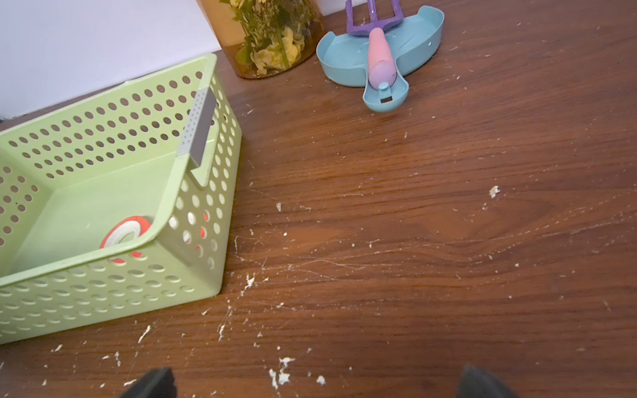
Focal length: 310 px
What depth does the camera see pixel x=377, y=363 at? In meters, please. 0.178m
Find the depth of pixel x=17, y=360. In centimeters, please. 24.6cm
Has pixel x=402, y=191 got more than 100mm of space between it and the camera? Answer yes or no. yes
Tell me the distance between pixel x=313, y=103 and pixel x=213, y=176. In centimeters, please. 16.3cm
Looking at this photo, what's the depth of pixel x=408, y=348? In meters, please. 0.180m
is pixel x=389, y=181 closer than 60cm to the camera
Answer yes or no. yes
